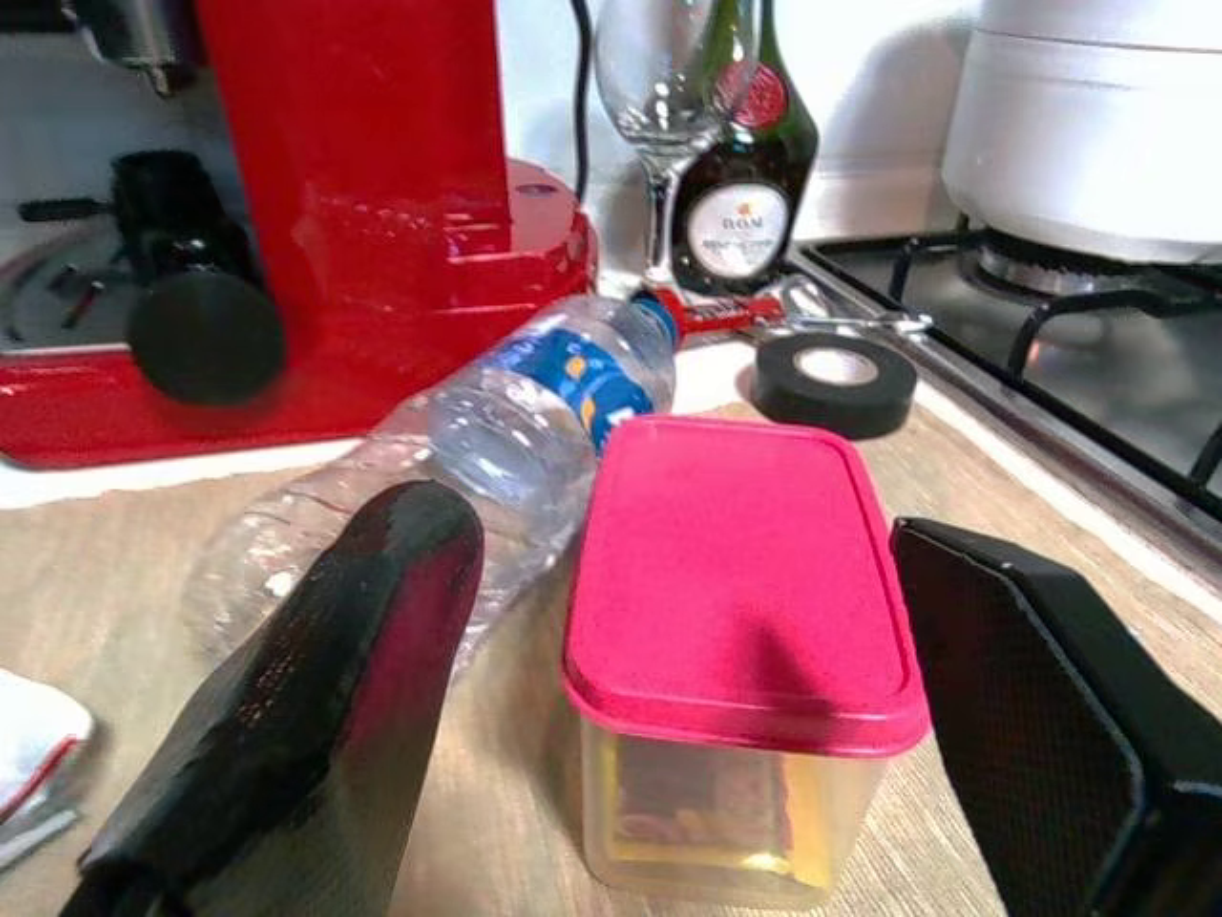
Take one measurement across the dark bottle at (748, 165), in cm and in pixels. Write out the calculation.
Physical size ≈ 13.3 cm
Opposite edges: (709, 291), (782, 62)
Apparent size = √((782 - 709)² + (291 - 62)²) = 240 px
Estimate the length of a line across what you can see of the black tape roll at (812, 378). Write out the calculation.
Physical size ≈ 6.9 cm
Opposite edges: (757, 365), (910, 402)
Apparent size = √((910 - 757)² + (402 - 365)²) = 157 px
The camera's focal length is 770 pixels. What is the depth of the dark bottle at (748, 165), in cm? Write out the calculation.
Distance = focal length · physical size / apparent size = 770 · 13.3 / 240 = 42.7 cm
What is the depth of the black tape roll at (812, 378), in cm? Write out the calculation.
Distance = focal length · physical size / apparent size = 770 · 6.9 / 157 = 33.8 cm
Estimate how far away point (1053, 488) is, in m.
0.310
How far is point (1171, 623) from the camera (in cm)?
24.5
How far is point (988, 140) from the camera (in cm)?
43.0
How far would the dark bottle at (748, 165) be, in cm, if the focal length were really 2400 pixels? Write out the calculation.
Distance = focal length · physical size / apparent size = 2400 · 13.3 / 240 = 133.0 cm
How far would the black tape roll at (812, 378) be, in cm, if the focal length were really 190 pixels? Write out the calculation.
Distance = focal length · physical size / apparent size = 190 · 6.9 / 157 = 8.4 cm
